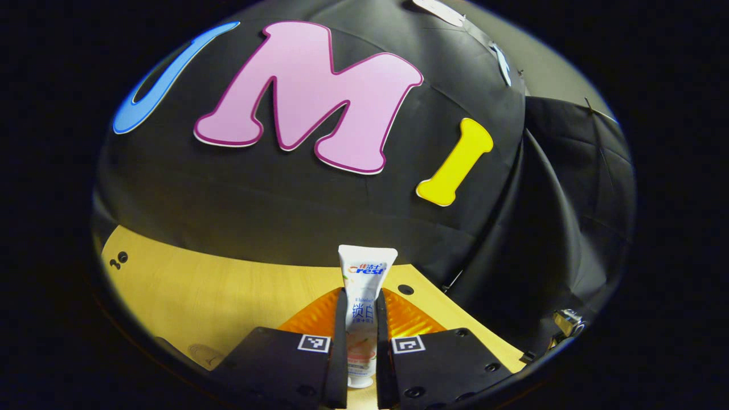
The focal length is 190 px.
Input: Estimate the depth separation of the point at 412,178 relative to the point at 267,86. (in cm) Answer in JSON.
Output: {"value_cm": 23.4}
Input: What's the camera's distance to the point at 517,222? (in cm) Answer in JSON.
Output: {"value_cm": 61.1}
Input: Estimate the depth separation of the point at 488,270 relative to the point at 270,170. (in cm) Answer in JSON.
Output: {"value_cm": 39.3}
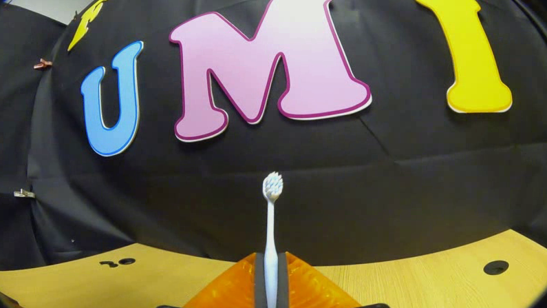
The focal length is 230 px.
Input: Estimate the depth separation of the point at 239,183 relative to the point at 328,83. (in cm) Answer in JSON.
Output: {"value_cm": 7.1}
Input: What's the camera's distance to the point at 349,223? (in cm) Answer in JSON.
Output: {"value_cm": 34.5}
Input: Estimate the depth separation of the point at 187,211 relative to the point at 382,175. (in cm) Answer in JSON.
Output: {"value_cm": 13.3}
